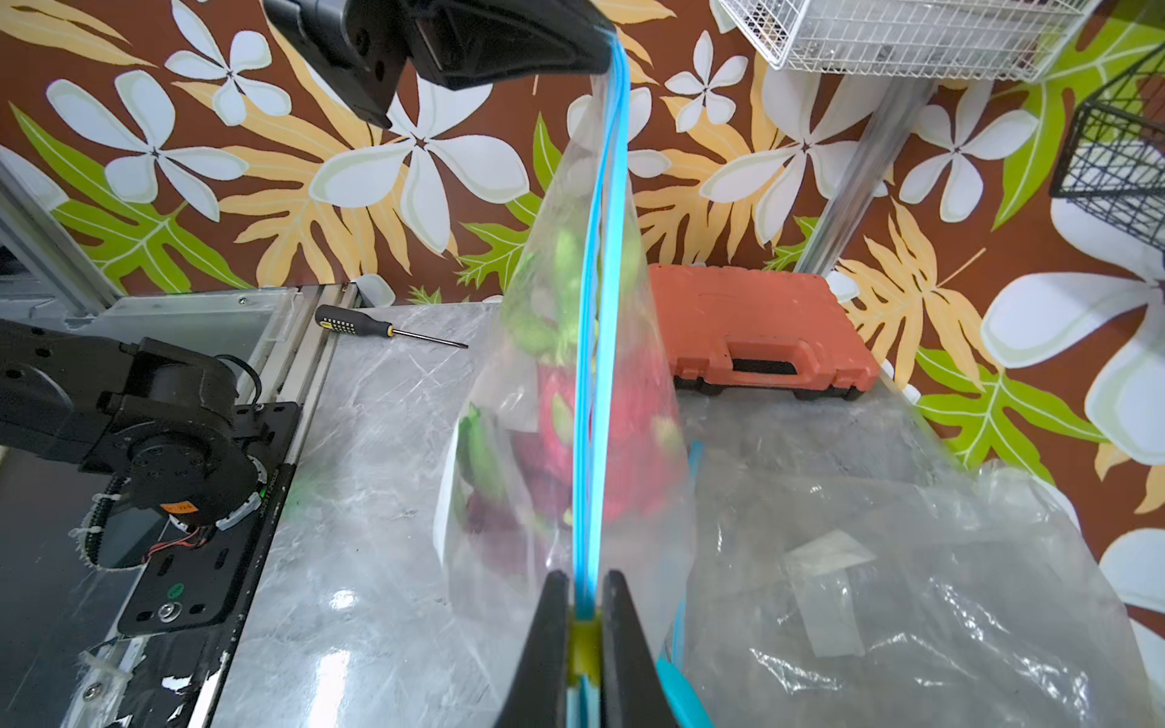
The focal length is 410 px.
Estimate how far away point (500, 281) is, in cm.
63.2
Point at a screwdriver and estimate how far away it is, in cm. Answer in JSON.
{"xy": [341, 320], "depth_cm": 51.4}
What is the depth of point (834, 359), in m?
0.483
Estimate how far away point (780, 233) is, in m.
0.659
